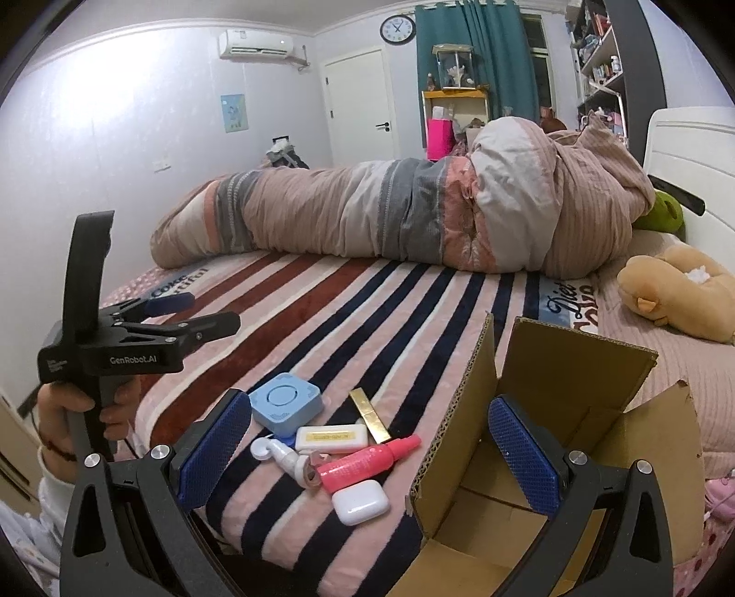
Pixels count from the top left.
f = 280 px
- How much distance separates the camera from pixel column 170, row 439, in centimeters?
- 31.4 cm
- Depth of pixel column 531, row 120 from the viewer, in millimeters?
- 1828 mm
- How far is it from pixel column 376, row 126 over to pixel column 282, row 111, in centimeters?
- 109.7 cm
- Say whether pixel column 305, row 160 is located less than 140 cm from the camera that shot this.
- no
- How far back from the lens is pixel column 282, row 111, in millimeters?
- 2428 mm
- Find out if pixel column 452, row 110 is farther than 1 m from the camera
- yes
